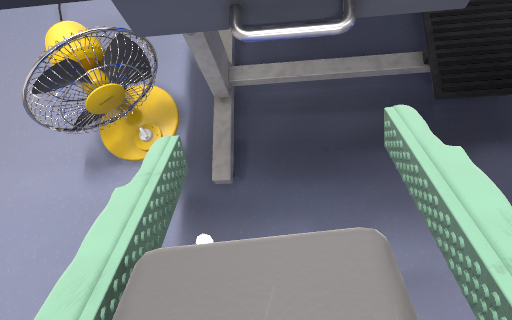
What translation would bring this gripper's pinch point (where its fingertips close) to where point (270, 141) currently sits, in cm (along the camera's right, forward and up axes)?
(2.5, 84.4, 3.7)

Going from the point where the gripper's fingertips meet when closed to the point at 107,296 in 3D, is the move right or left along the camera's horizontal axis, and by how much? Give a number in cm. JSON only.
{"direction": "left", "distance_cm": 4.4}

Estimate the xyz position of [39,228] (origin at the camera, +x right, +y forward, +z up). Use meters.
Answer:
(-0.534, 1.024, -0.169)

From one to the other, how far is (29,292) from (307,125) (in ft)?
2.525

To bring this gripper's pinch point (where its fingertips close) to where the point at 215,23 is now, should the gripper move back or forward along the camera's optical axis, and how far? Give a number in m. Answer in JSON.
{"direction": "forward", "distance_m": 0.188}

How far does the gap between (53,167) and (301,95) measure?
0.662 metres

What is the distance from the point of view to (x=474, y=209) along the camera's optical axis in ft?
0.320

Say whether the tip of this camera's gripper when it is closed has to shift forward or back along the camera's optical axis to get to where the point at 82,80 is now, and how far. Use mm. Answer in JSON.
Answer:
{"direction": "forward", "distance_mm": 607}

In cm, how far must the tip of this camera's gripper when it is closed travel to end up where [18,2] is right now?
25.6

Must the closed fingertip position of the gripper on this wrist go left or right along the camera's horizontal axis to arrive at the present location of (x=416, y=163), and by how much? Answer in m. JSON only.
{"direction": "right", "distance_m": 0.038}

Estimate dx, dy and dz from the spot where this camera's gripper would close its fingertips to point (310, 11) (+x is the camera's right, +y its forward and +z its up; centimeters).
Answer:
(3.4, 17.4, 11.4)

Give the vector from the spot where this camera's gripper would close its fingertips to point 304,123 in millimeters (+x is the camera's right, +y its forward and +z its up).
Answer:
(108, 847, 81)

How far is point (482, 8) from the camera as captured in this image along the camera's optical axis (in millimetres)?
891

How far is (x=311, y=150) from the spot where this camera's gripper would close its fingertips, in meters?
0.832

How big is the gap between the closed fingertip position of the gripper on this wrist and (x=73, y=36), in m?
0.645

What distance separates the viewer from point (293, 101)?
3.402 ft

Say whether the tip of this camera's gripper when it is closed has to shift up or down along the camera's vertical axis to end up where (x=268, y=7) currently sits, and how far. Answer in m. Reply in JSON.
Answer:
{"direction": "up", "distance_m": 0.116}

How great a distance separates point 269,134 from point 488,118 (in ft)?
1.667

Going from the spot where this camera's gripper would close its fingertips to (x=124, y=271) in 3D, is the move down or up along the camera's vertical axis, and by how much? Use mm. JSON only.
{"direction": "down", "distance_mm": 36}

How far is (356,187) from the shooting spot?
3.115 feet
